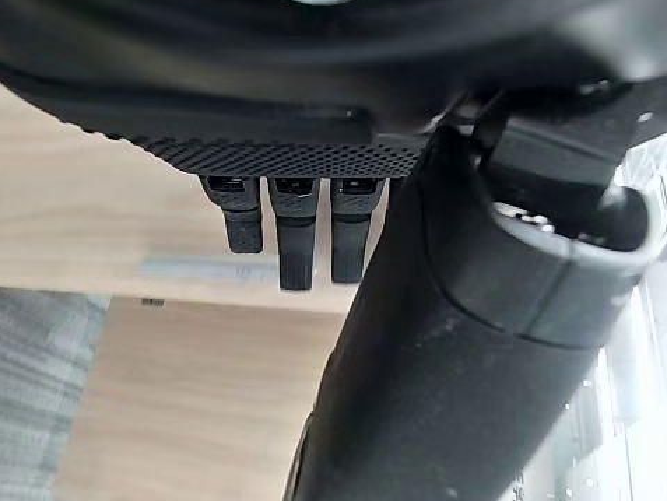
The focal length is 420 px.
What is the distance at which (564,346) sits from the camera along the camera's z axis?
58 millimetres

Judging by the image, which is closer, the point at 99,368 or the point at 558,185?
the point at 558,185

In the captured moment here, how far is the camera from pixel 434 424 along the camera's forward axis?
0.218ft

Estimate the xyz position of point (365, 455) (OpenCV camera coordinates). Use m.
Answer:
(0.005, 0.035, 0.073)

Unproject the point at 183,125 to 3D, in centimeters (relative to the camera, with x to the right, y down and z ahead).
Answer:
(-2.2, -1.8, 6.2)

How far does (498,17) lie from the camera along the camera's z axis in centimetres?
4.4

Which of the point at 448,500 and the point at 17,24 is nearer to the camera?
the point at 17,24

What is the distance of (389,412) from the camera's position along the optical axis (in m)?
0.068

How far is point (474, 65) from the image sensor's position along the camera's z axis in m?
0.049

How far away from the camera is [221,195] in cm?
14.0

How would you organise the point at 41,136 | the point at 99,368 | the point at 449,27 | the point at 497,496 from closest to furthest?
1. the point at 449,27
2. the point at 497,496
3. the point at 41,136
4. the point at 99,368

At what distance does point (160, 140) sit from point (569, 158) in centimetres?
6.3

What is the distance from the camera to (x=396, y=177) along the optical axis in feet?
0.329

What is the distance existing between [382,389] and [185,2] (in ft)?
0.192

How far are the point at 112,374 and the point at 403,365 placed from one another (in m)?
0.912

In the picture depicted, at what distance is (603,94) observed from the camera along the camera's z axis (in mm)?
52

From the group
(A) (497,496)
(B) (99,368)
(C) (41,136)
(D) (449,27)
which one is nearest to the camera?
(D) (449,27)

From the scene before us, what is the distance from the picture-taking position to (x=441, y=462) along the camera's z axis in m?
0.069

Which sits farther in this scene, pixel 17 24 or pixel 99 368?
pixel 99 368

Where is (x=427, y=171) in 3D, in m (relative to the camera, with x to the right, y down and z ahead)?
(0.014, -0.012, 0.062)

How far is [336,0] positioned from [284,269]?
0.133 m

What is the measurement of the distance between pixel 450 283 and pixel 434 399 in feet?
0.064

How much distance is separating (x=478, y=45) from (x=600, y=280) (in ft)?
0.106
